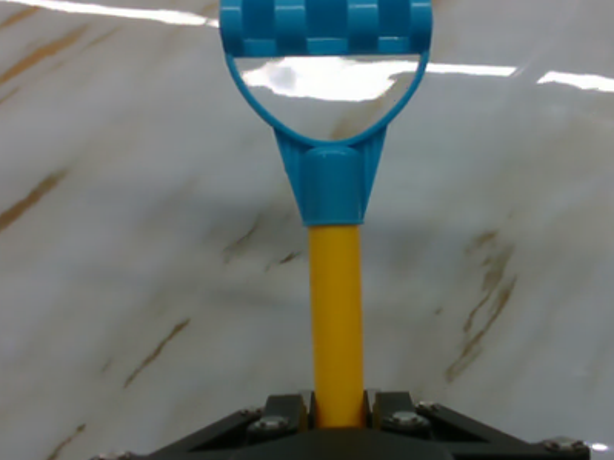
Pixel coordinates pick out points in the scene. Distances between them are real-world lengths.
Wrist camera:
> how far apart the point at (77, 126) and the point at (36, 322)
9.3 cm
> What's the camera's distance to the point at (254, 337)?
31.5 cm
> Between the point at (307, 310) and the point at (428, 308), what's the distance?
5.6 cm
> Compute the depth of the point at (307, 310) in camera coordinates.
31.9 cm
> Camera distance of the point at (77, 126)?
34.1 cm
